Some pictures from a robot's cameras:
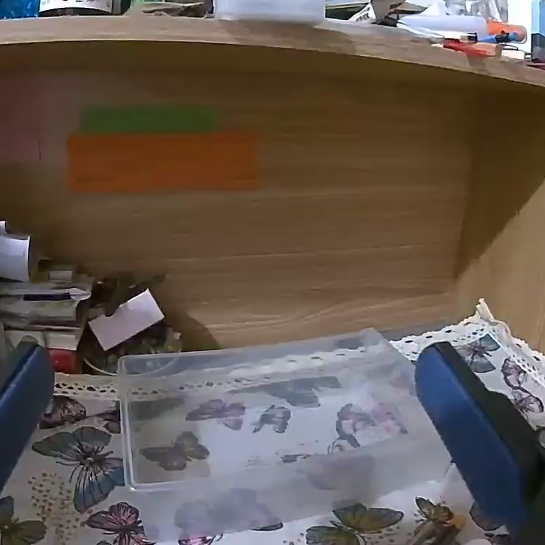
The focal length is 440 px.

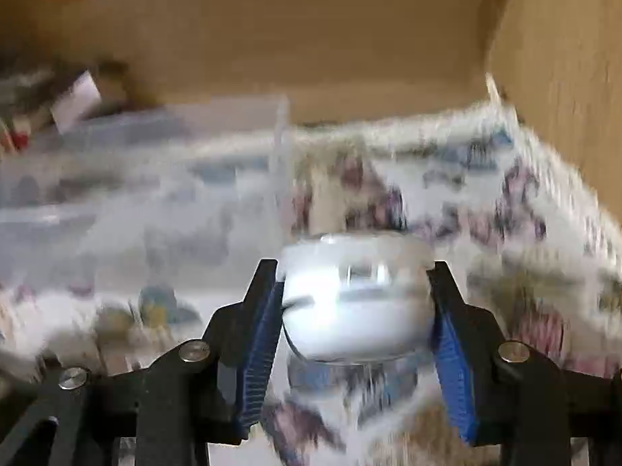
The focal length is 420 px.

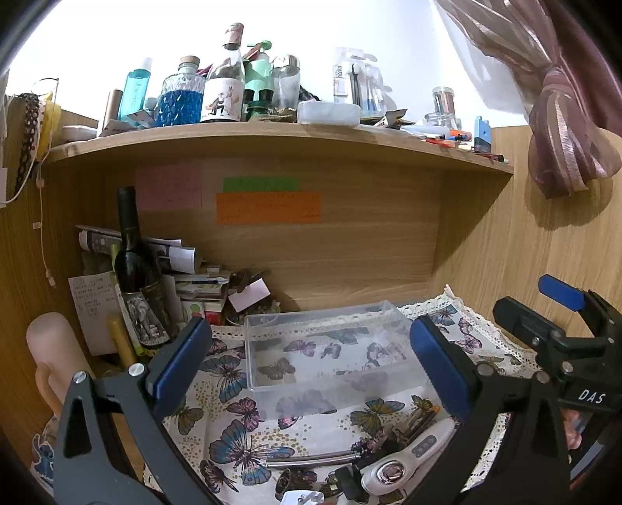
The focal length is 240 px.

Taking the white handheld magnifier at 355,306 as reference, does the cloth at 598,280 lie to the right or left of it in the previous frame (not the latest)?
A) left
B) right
B
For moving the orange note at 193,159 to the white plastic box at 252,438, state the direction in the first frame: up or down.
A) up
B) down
B
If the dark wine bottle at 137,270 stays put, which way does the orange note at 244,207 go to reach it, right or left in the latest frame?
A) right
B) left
B
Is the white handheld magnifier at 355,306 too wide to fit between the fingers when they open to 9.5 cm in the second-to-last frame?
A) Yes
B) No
B
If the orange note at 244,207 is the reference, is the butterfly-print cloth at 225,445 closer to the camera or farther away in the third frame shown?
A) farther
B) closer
B
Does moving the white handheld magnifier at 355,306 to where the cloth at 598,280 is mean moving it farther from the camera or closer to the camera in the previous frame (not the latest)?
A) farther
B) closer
A
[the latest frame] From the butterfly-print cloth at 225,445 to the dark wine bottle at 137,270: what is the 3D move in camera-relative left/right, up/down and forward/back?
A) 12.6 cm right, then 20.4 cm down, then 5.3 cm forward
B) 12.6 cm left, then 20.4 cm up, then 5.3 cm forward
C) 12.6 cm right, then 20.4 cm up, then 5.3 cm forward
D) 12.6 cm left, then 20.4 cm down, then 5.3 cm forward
B
